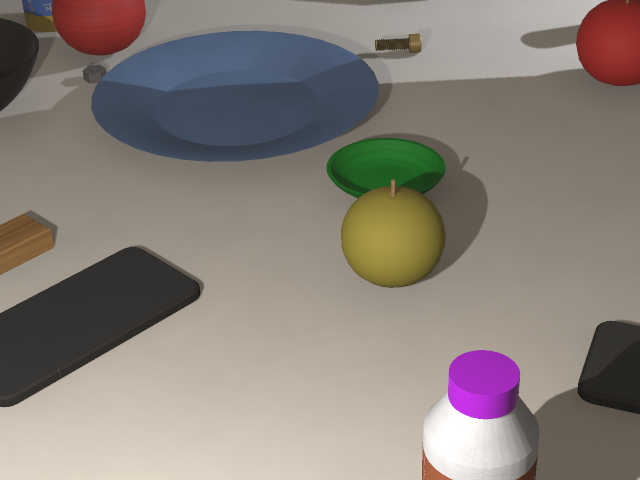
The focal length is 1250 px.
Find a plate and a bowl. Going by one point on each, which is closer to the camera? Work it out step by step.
Plate: pixel (234, 96), depth ≈ 96.3 cm
Bowl: pixel (385, 165), depth ≈ 86.9 cm
Depths: 86.9 < 96.3
Closer: bowl
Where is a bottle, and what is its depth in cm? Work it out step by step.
Location: (480, 424)
Edges: (426, 415), (532, 415)
Size in pixels = 532 - 426 = 106 px
Physical size ≈ 4.6 cm
Depth = focal length × physical size / size in pixels = 1250 × 4.6 / 106 = 54.2 cm
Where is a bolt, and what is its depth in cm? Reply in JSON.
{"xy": [400, 44], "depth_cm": 102.3}
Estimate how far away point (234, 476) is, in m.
0.625
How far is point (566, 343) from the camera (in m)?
0.706
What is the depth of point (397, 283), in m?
0.736
